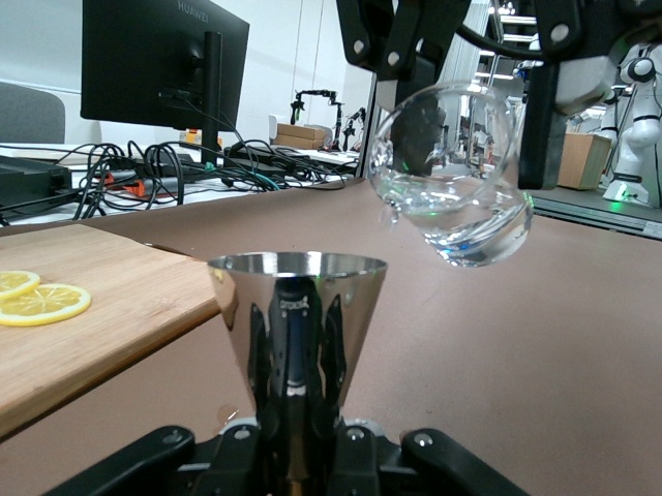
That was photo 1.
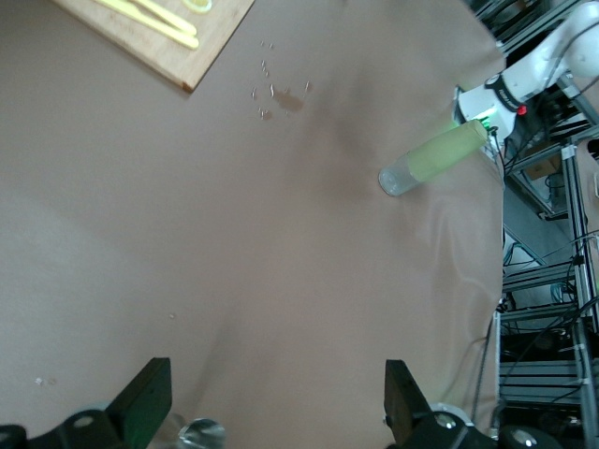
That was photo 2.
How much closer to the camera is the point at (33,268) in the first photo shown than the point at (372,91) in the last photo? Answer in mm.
572 mm
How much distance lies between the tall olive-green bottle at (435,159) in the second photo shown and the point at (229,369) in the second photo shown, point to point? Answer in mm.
523 mm
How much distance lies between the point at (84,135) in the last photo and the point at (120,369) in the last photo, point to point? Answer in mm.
312 mm
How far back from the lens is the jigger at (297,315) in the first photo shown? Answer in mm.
95 mm
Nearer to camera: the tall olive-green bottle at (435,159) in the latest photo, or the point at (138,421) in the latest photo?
the point at (138,421) in the latest photo
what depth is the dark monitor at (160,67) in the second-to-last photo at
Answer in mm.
896 mm
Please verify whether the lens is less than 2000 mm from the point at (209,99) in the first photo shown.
yes
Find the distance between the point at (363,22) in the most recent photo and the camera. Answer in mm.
986 mm
